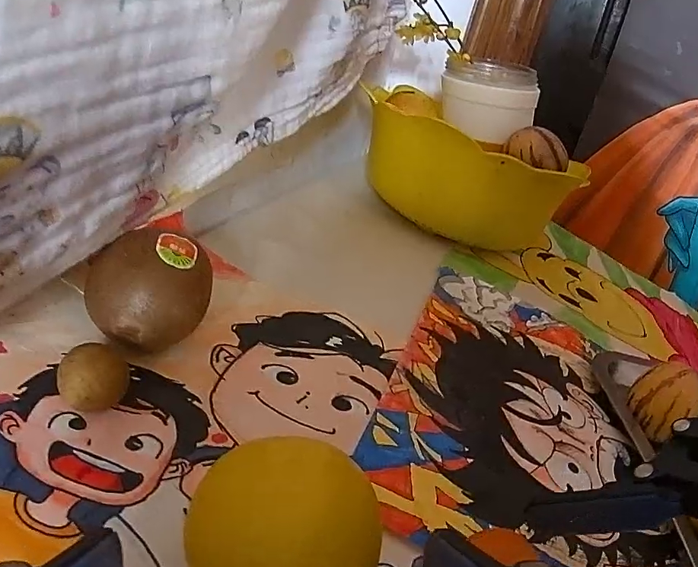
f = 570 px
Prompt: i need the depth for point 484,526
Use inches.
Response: About 8 inches from the camera.

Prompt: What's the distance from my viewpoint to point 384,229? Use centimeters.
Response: That's 45 centimeters.

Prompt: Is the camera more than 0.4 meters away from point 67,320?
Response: no

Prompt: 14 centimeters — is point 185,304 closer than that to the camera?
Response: no

